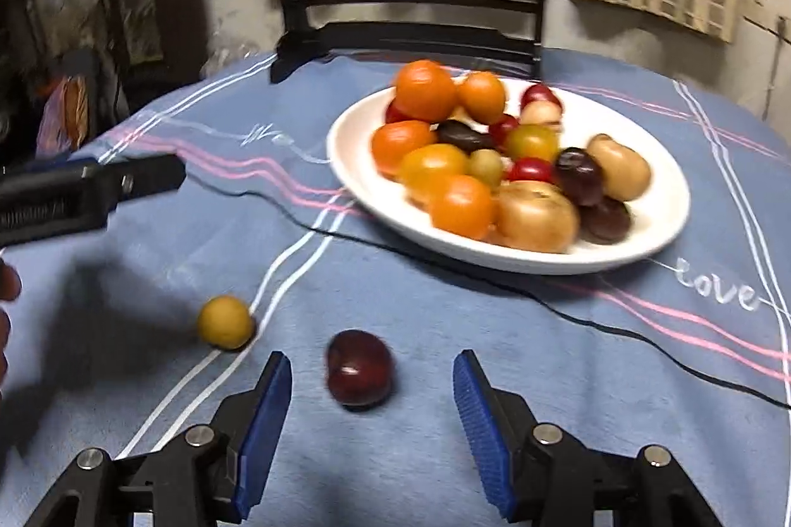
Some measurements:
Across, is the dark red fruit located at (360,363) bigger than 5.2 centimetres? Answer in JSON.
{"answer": false}
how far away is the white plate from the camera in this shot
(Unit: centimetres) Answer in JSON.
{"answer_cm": 19.5}
